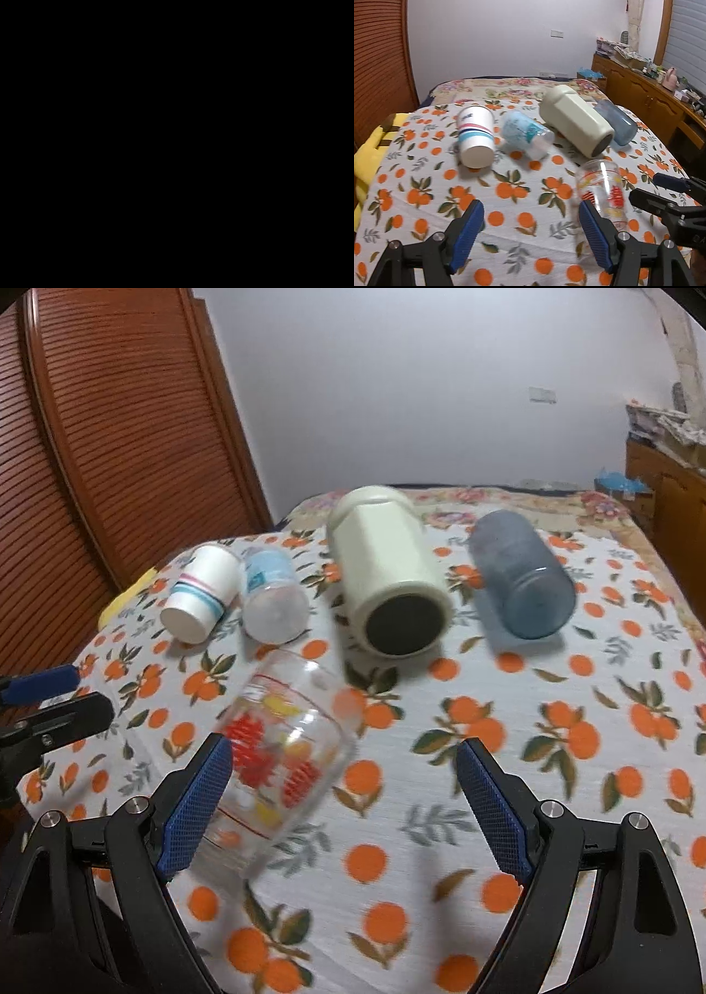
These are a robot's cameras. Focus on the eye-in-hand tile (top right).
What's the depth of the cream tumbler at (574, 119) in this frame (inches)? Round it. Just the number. 11
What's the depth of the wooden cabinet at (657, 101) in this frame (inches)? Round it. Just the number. 46
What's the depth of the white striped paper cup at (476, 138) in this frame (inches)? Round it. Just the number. 9
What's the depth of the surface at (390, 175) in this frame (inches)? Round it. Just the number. 8
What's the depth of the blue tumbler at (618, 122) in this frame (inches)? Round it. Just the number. 12
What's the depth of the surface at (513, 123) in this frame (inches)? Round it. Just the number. 10
